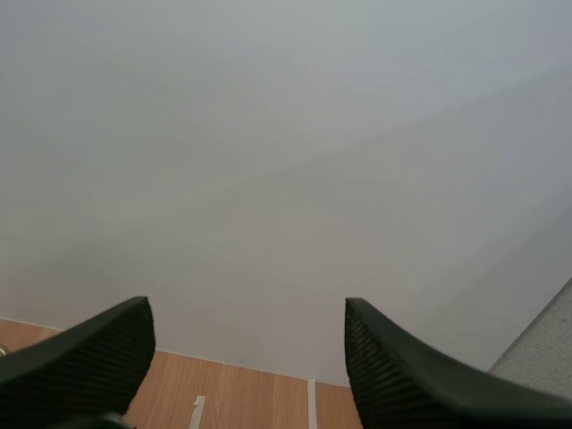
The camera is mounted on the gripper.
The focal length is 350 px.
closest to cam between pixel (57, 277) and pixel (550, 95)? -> pixel (550, 95)
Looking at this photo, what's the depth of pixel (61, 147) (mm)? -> 358 millimetres
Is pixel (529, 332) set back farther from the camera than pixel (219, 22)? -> yes
